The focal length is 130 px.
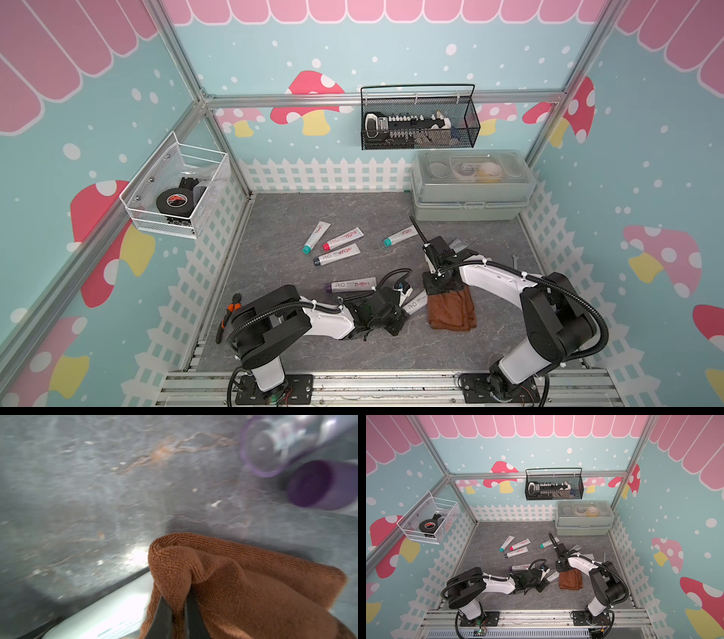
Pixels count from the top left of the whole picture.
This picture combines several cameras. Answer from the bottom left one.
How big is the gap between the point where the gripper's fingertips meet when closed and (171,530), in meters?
0.048

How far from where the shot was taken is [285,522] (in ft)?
0.341

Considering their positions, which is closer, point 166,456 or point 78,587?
point 166,456

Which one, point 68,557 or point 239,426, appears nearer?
point 239,426

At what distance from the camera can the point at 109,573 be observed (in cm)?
11.8

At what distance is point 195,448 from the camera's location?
0.307ft

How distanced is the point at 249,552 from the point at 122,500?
109mm

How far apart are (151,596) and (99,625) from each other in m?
0.049

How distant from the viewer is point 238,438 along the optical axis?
9.1 cm

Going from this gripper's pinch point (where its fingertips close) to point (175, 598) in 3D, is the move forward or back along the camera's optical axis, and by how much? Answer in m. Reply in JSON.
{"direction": "back", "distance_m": 0.027}

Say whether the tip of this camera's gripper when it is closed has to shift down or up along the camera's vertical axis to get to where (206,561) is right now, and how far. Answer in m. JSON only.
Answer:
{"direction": "up", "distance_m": 0.028}

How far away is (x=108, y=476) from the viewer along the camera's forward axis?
0.099 meters

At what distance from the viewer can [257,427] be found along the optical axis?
7.1 centimetres

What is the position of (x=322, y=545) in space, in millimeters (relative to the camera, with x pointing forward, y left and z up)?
(108, -126, -17)

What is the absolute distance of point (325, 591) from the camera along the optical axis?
9.2 cm

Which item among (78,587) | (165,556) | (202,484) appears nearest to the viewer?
(165,556)

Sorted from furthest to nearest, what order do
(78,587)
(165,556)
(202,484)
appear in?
(78,587)
(202,484)
(165,556)

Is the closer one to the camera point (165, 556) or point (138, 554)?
point (165, 556)

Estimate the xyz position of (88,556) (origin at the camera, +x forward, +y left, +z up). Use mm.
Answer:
(115, 80, -27)

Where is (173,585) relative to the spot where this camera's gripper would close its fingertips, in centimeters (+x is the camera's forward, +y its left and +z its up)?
(-2.5, 0.2, 1.9)

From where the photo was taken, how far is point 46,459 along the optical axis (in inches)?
3.86

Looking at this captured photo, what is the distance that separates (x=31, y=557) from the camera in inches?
4.60

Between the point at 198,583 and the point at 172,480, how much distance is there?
0.238 ft

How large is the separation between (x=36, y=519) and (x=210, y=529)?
151 mm

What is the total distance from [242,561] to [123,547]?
10.0 centimetres

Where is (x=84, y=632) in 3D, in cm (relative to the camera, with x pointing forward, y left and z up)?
(10.4, 7.6, -8.3)

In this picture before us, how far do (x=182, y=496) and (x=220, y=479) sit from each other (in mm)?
32
